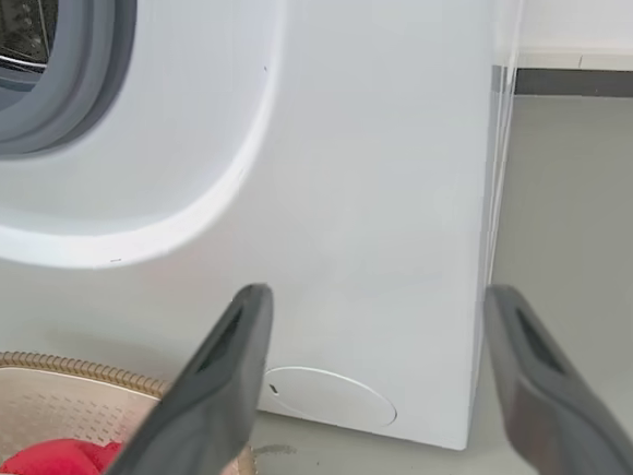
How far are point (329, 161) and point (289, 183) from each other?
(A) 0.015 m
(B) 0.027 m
B
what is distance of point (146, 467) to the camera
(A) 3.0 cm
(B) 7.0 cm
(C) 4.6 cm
B
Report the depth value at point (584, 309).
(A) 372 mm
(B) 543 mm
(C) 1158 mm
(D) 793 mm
B
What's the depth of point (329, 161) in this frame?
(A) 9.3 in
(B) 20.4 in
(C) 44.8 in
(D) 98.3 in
A
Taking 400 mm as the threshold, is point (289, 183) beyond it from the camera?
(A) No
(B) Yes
A
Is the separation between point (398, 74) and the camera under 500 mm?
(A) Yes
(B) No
A
